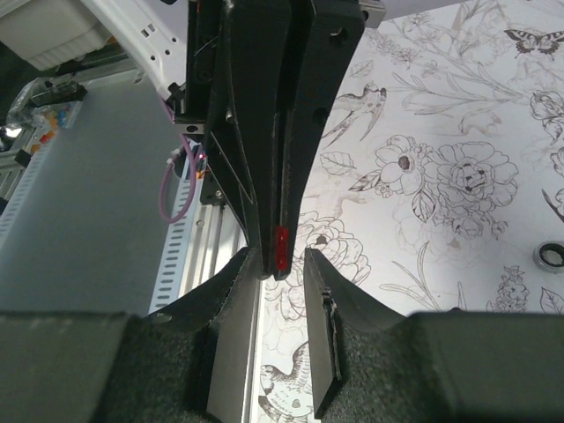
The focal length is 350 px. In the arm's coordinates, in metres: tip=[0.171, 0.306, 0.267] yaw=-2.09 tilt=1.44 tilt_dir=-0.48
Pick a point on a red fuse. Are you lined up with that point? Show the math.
Red fuse: pixel (279, 247)
Going straight down, the gripper lands at: (285, 274)
Gap right in the picture ≈ -0.001 m
Gap up in the picture ≈ 0.011 m
Picture right, in the arm's axes = (cos(yaw), sin(yaw)) = (cos(-2.09), sin(-2.09)) = (-0.496, -0.868)
Picture up, in the arm's axes = (-sin(yaw), cos(yaw)) = (0.868, -0.496)
Move = gap right × picture right + gap up × picture up = -0.001 × (-0.496, -0.868) + 0.011 × (0.868, -0.496) = (0.010, -0.005) m
New position = tip + move = (0.171, 0.306) + (0.010, -0.005) = (0.181, 0.301) m
Distance to move = √(0.010² + (-0.005)²) = 0.011 m
Lined up (within 0.02 m)? 0.011 < 0.02, so yes
